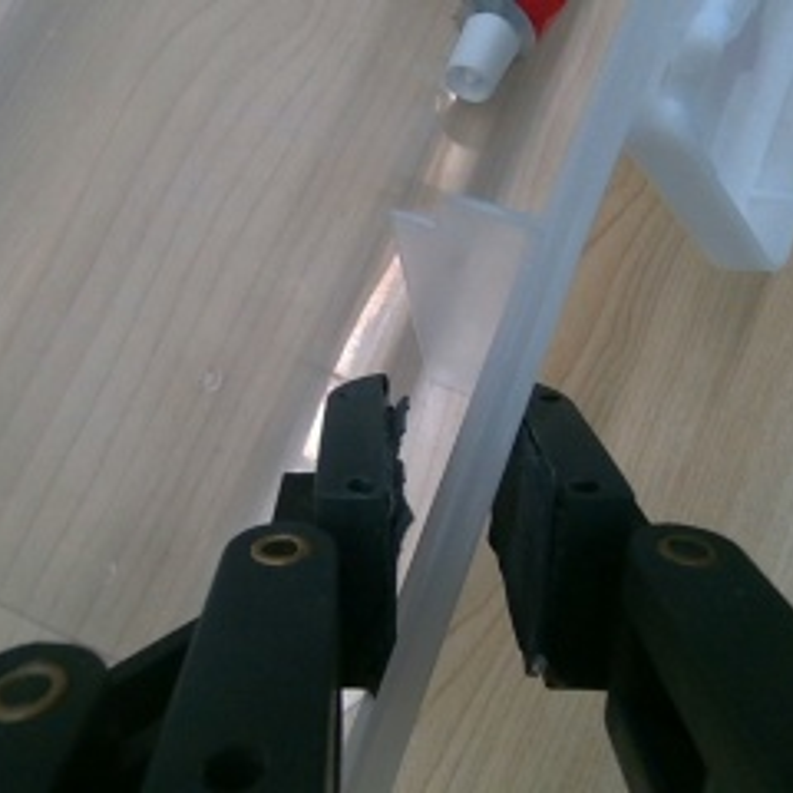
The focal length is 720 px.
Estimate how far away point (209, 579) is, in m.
0.174
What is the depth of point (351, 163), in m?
0.193
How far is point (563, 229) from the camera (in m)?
0.083
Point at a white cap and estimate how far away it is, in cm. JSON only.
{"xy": [490, 41], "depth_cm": 17.0}
